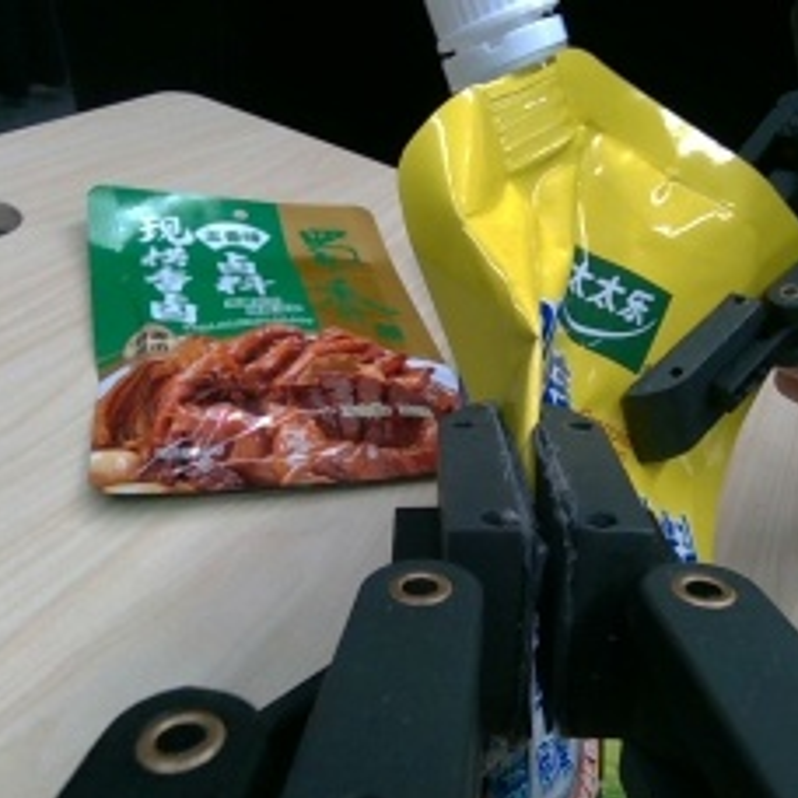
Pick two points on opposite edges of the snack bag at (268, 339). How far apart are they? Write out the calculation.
Real span ≈ 15.6 cm
Endpoints: (96, 339), (428, 339)
Span in pixels = 428 - 96 = 332 px
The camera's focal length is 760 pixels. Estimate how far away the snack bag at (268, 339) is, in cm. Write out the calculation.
Distance from the camera = focal length × real span / span in pixels = 760 × 15.6 / 332 = 35.7 cm
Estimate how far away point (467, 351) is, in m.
0.130
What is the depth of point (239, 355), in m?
0.339
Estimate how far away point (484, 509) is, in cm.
8.2
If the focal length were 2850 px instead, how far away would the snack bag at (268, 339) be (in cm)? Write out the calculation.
Distance from the camera = focal length × real span / span in pixels = 2850 × 15.6 / 332 = 133.9 cm
